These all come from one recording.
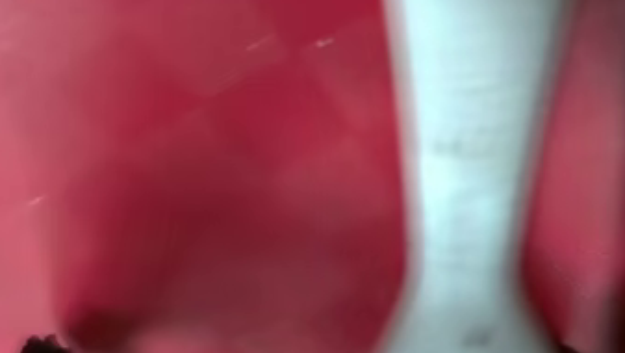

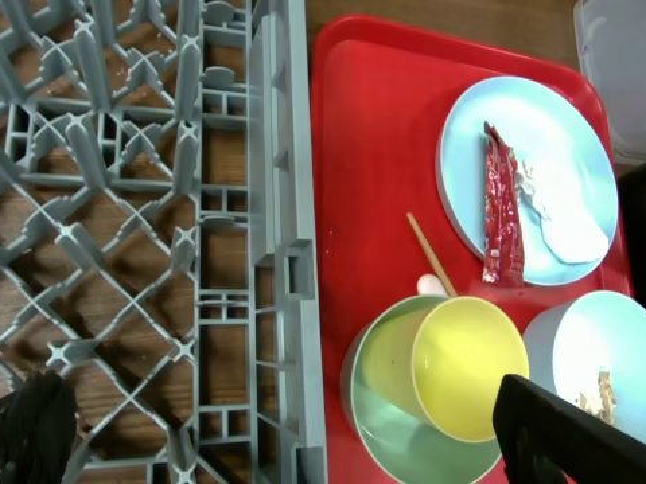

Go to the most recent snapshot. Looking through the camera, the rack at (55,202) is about 0.24 m away.
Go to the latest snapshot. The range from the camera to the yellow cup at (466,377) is 0.26 m.
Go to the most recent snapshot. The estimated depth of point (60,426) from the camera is 0.09 m.
